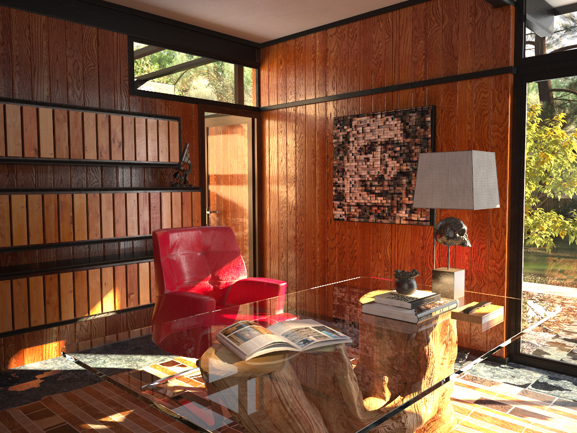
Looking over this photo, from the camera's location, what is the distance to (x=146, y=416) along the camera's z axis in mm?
2619

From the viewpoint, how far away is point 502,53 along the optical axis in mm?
3283

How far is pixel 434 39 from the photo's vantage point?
3.60 metres

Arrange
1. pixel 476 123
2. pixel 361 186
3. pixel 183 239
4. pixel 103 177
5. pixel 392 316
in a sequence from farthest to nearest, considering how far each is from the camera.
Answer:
pixel 361 186 → pixel 103 177 → pixel 476 123 → pixel 183 239 → pixel 392 316

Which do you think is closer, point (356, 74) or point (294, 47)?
point (356, 74)

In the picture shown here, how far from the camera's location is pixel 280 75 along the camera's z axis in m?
4.68

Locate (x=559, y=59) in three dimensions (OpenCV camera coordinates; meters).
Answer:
(1.69, -0.98, 3.11)

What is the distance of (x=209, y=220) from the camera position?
17.4ft

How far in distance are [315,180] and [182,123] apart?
125 centimetres

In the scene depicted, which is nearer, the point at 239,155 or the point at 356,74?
the point at 356,74

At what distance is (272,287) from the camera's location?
9.34 feet

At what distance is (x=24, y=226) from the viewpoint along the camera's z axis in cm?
307

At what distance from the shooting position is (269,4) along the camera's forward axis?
3780 mm

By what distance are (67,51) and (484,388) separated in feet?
11.6

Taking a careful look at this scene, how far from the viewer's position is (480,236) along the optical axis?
3443 millimetres

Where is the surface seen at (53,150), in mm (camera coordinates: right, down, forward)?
(-1506, -425, 3207)

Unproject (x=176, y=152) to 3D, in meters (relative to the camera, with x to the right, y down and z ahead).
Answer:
(-0.86, -0.49, 3.84)

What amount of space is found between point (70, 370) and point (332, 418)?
263 cm

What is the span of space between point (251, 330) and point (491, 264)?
2190 millimetres

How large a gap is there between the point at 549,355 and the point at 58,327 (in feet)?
11.0

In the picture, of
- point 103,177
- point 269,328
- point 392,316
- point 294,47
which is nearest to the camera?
point 269,328

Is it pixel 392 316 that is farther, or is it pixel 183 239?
pixel 183 239

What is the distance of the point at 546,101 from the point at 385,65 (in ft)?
3.99
